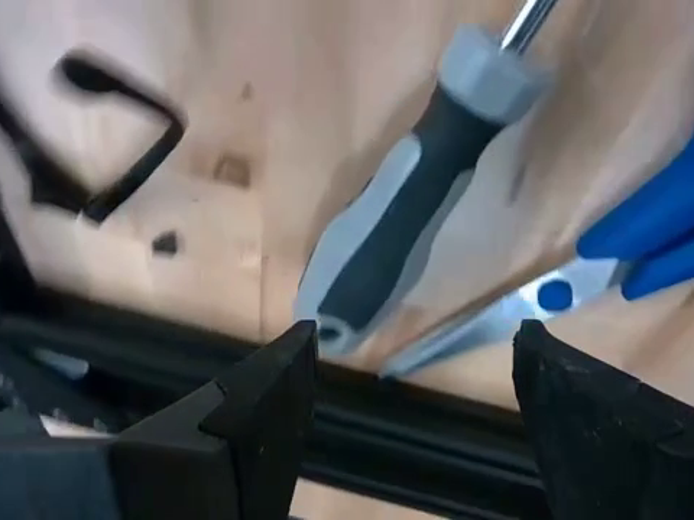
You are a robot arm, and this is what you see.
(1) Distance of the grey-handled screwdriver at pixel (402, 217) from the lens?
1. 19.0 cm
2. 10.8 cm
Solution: 2
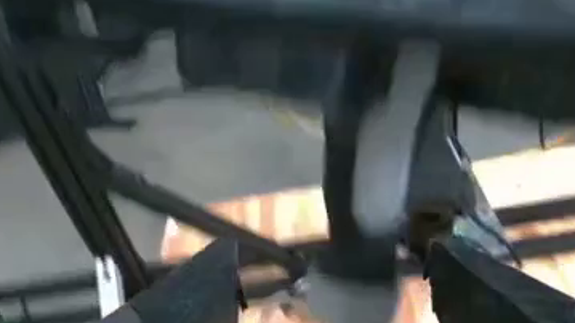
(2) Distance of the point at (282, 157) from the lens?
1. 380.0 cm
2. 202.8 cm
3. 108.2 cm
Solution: 2
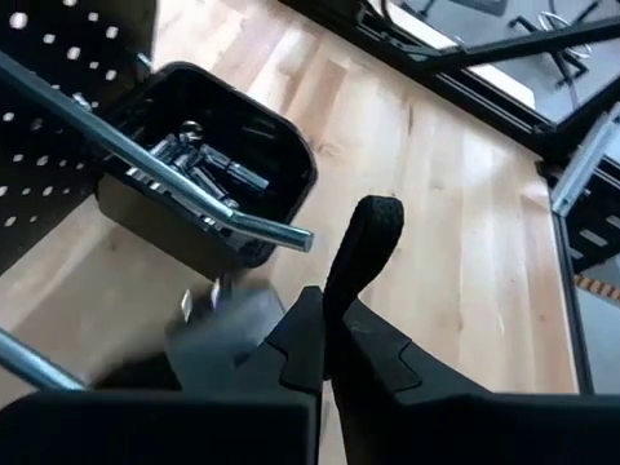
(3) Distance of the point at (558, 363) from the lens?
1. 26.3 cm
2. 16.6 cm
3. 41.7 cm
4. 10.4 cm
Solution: 3
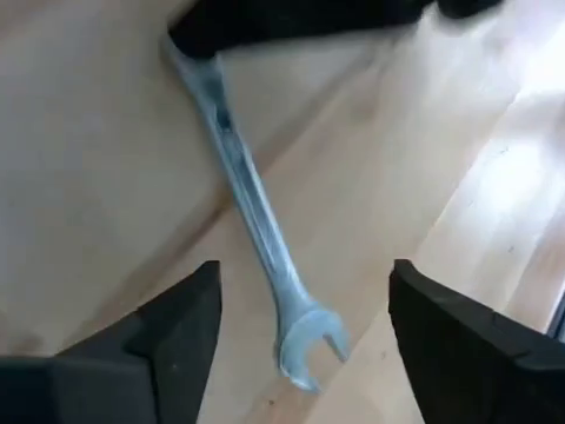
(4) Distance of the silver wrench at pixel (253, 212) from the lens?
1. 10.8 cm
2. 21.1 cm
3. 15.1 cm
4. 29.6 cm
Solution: 3
